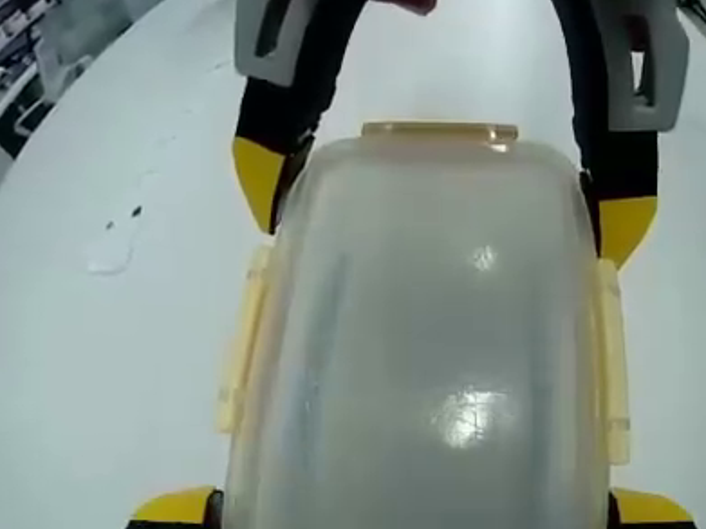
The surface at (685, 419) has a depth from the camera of 115 mm.
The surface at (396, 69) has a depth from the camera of 290 mm.
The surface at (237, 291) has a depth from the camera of 215 mm.
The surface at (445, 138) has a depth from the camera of 140 mm.
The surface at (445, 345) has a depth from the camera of 106 mm.
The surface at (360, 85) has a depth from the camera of 287 mm.
